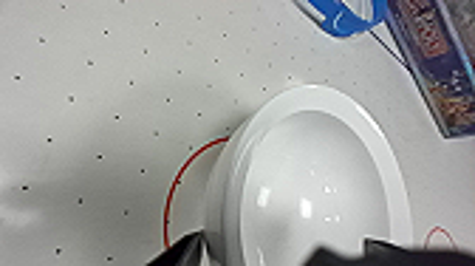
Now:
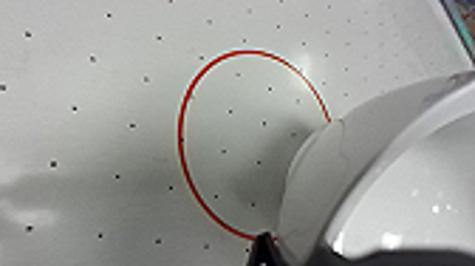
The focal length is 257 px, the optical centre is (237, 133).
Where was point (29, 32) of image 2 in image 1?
[50, 138]
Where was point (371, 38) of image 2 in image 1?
hidden
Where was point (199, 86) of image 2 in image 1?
[186, 174]
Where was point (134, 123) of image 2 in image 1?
[127, 210]
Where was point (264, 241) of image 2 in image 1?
on the gripper
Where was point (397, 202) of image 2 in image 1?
out of view
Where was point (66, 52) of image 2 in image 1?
[79, 152]
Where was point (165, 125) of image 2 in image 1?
[153, 211]
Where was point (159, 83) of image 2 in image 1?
[152, 174]
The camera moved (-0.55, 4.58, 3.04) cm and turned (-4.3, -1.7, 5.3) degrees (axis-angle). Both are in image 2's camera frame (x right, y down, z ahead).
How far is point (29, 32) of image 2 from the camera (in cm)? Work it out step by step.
Match in image 1: (50, 138)
Lens distortion: small
With the camera's turn undone = (50, 138) rotated by (4.3, 1.7, -5.3) degrees = (62, 135)
Parallax in y = 135 − 32 = 103 px
Pixels from centre = 135 − 133 = 2 px
Depth = (focal length × move down − pixels from centre × move ahead) ÷ parallax = (257 × 4.58 − 2 × 3.04) ÷ 103 = (1177.06 − 6.08) ÷ 103 = 1170.98 ÷ 103 = 11.4 cm
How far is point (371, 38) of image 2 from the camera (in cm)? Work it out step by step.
Match in image 1: hidden, so can't triangulate
Depth by eye ≈ 26.9 cm
